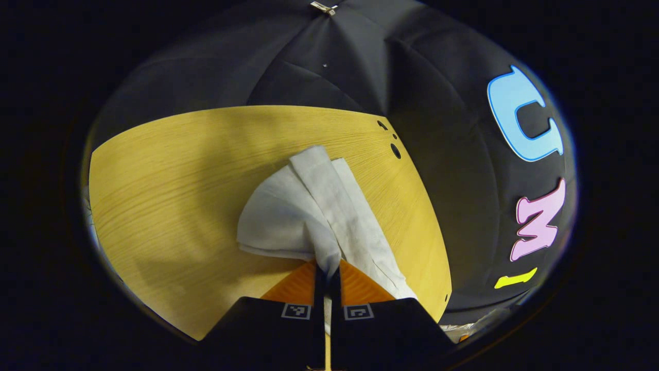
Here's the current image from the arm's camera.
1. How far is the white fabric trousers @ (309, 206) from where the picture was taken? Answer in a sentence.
The camera is 14.9 centimetres from the white fabric trousers @ (309, 206).
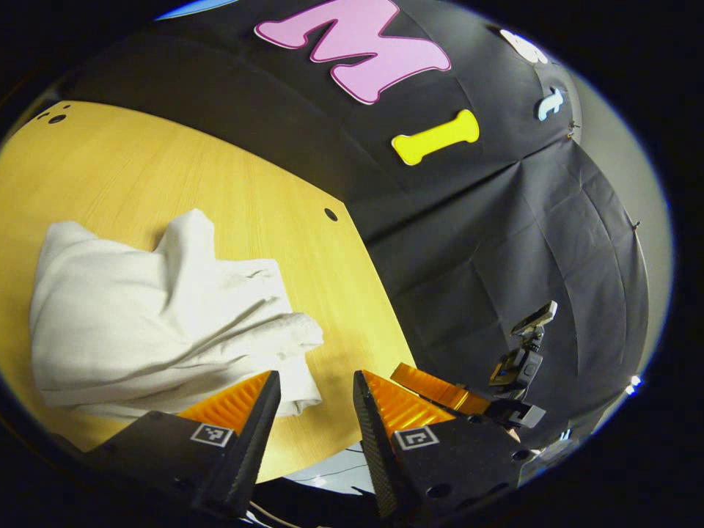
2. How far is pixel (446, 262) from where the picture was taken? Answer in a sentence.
The camera is 101.8 centimetres from pixel (446, 262).
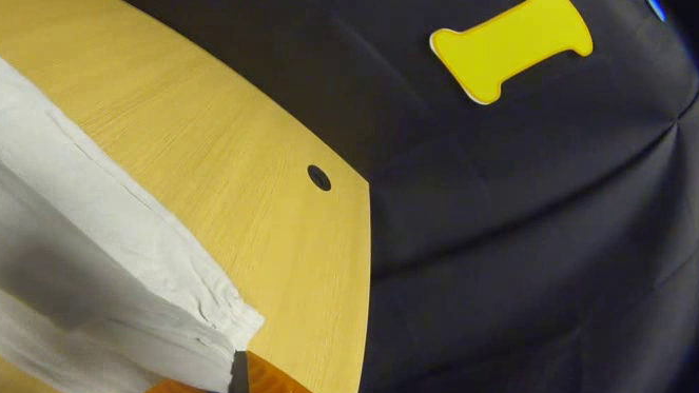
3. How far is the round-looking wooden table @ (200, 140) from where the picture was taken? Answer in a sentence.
The camera is 40.8 centimetres from the round-looking wooden table @ (200, 140).
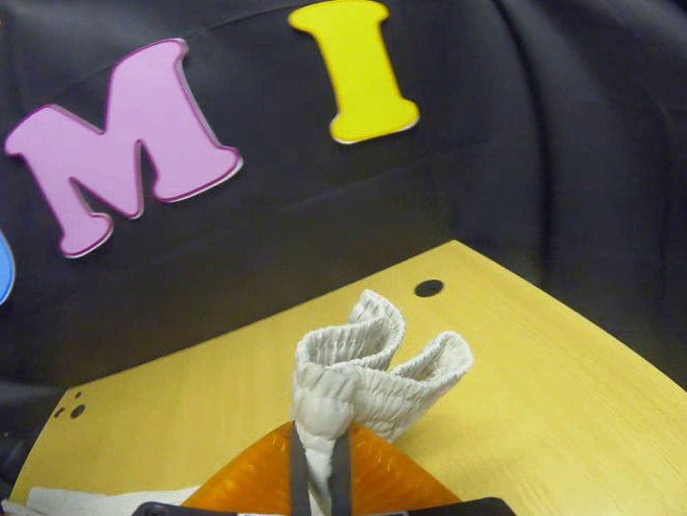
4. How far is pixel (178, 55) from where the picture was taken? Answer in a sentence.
The camera is 39.9 centimetres from pixel (178, 55).
